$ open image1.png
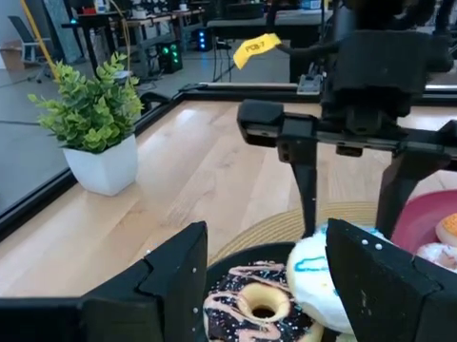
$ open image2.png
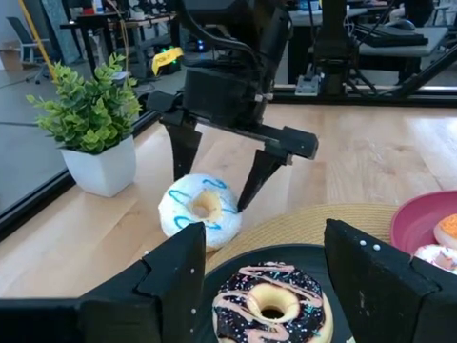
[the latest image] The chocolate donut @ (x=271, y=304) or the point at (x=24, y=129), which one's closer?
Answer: chocolate donut @ (x=271, y=304)
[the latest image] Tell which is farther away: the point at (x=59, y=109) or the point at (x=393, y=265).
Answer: point at (x=59, y=109)
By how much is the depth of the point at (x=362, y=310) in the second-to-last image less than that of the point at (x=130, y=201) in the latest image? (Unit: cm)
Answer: 33.3
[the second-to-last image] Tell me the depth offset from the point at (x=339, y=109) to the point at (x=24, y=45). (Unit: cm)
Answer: 428.8
